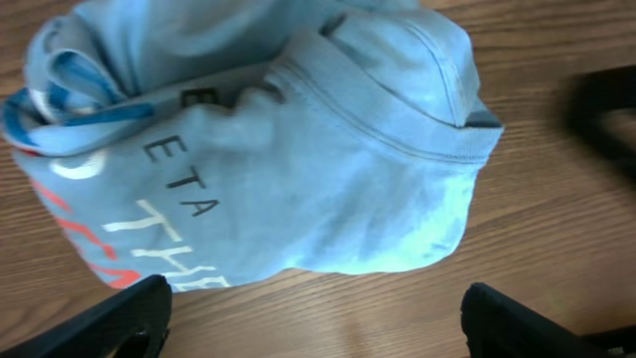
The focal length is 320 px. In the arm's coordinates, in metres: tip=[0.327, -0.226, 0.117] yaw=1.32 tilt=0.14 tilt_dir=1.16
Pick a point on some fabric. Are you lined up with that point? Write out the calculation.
Fabric: pixel (252, 137)
Spot straight below the gripper: (300, 196)
Error right in the picture ≈ -0.019 m
Error up in the picture ≈ 0.027 m
Picture right, in the arm's axes = (cos(yaw), sin(yaw)) = (cos(1.32), sin(1.32)) = (0.248, 0.969)
Picture up, in the arm's axes = (-sin(yaw), cos(yaw)) = (-0.969, 0.248)
Move = error right × picture right + error up × picture up = -0.019 × (0.248, 0.969) + 0.027 × (-0.969, 0.248) = (-0.031, -0.012) m
Goal = tip + move = (0.327, -0.226) + (-0.031, -0.012) = (0.296, -0.238) m
Distance to move = √((-0.031)² + (-0.012)²) = 0.033 m
Lined up (within 0.02 m)? 0.033 ≥ 0.02, so no
